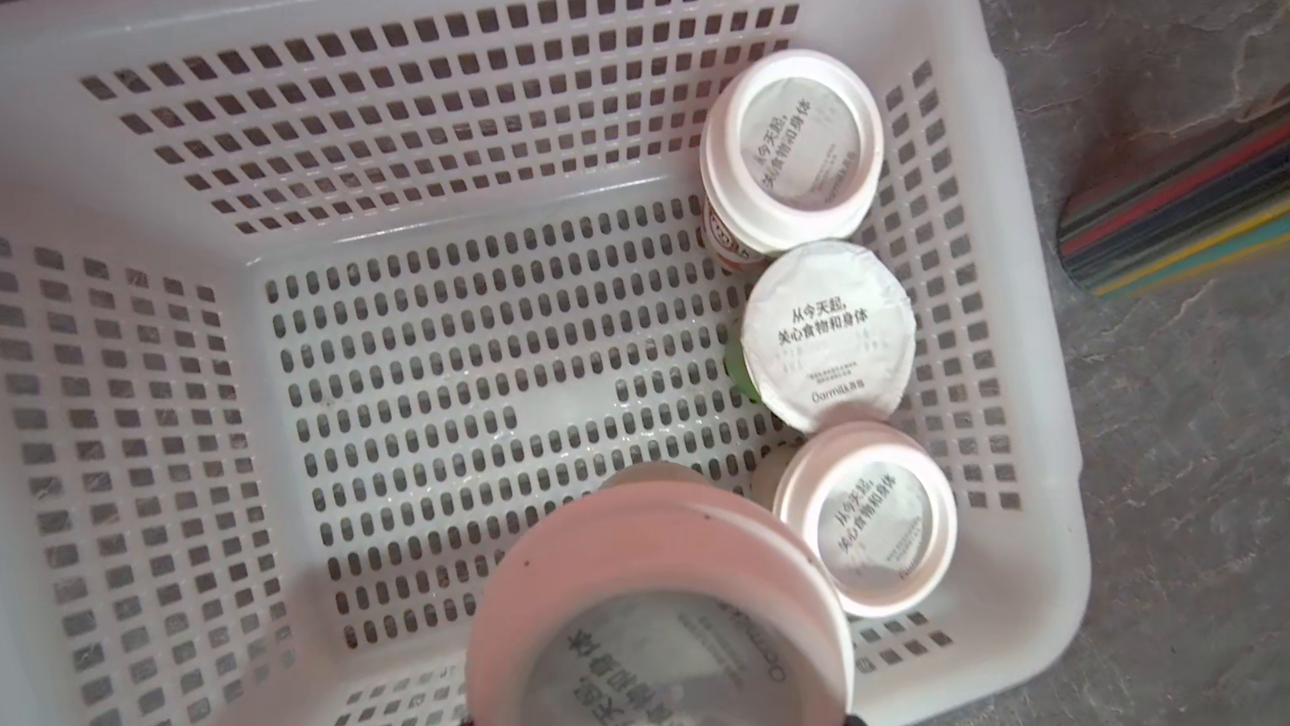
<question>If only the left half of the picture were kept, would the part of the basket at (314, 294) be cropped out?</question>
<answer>no</answer>
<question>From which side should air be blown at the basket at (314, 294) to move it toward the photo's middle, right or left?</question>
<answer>left</answer>
